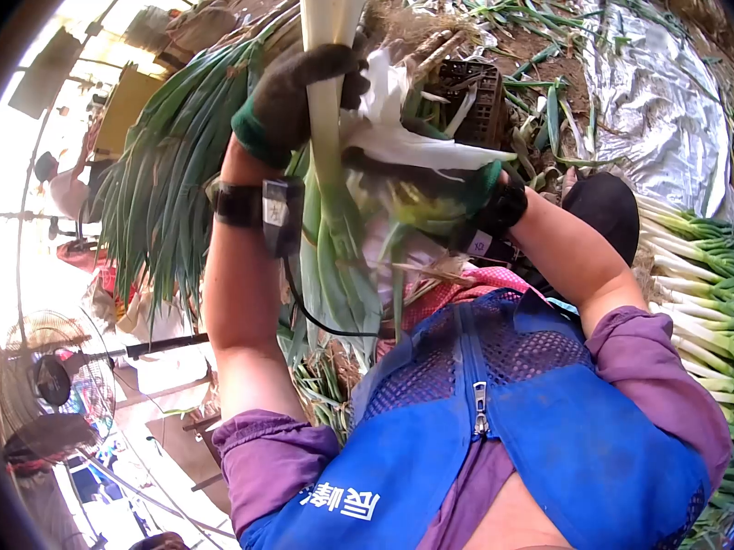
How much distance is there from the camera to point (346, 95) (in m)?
0.220

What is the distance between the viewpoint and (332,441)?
0.219 m

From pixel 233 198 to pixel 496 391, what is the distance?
0.869 feet

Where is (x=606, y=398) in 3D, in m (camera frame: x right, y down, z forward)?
(0.166, 0.087, 0.130)

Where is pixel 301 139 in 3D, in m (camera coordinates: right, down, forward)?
(-0.061, -0.122, 0.229)

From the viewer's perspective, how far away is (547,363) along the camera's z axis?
19.2 cm

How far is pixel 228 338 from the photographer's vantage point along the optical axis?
256 mm

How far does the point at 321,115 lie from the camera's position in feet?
0.668

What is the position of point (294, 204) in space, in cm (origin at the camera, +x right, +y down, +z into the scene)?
(-5.8, -5.6, 21.7)

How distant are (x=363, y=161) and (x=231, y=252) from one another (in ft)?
0.485

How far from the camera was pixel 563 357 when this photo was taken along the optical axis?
19.3 cm

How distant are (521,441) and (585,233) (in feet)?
0.701

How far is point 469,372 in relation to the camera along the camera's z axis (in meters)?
0.206

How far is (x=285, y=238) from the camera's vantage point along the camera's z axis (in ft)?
0.763

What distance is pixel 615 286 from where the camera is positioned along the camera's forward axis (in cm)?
20.9

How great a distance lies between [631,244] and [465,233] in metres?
0.332
